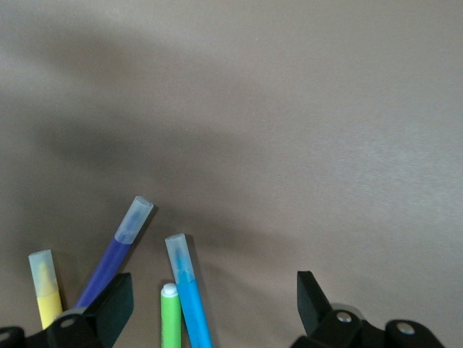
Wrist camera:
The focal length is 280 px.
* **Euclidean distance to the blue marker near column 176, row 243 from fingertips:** 2 in.
